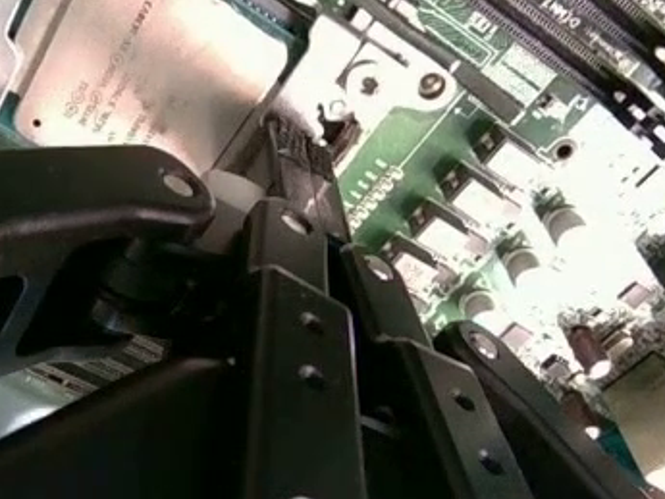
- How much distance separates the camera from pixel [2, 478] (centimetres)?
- I'd say 6.2 centimetres.
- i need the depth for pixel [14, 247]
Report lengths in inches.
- It's about 3.5 inches away.
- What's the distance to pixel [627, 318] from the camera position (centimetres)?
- 19.4 centimetres from the camera.
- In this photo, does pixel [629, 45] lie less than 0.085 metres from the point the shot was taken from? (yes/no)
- no
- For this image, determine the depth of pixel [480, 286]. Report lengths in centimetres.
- Looks like 18.5 centimetres.
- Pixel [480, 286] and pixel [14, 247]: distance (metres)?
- The distance is about 0.121 metres.
